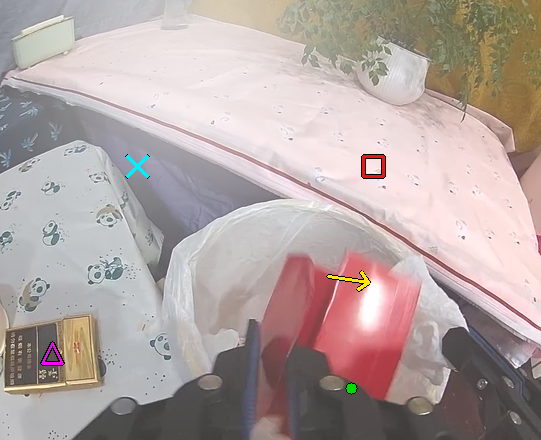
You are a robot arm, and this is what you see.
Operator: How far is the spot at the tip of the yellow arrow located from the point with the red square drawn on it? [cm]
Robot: 26.6
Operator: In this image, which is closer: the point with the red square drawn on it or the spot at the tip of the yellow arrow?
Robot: spot at the tip of the yellow arrow
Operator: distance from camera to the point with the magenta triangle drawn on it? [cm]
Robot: 14.9
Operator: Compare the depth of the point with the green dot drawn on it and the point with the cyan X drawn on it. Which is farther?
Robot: point with the cyan X drawn on it
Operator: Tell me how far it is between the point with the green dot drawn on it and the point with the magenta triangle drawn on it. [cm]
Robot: 20.9
